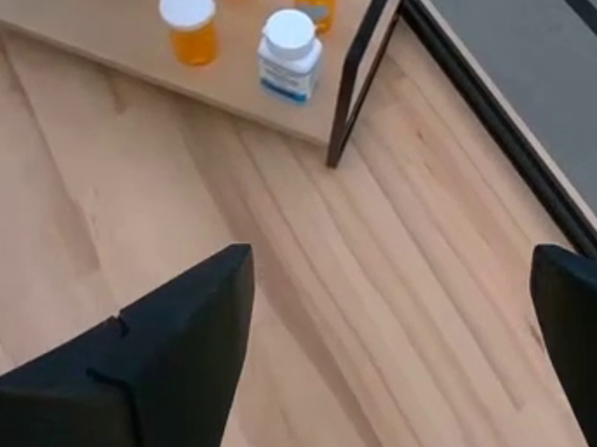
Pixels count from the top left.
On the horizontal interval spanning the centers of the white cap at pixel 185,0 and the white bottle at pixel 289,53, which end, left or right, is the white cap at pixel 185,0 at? Left
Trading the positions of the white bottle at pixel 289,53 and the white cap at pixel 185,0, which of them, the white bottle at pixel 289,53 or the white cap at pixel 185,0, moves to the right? The white cap
